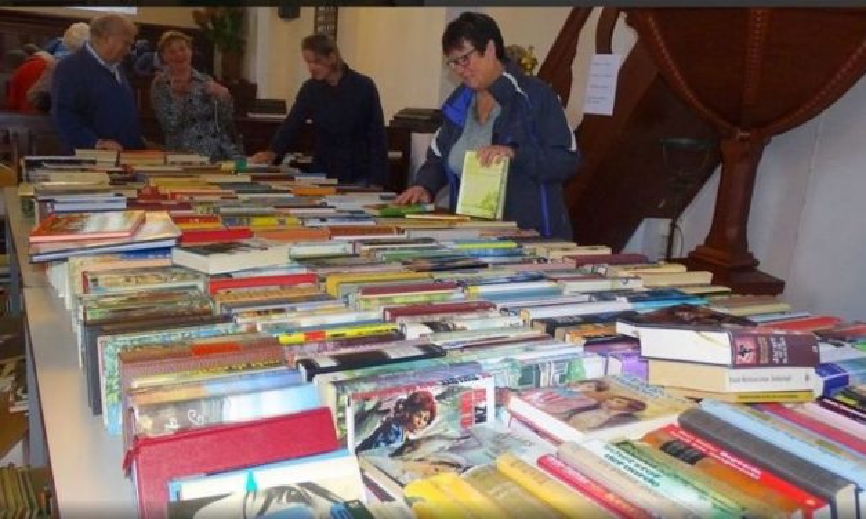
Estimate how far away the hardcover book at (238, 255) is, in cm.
164.9
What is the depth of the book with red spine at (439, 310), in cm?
141.6
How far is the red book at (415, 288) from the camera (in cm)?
152.6
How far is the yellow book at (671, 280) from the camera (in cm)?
174.9
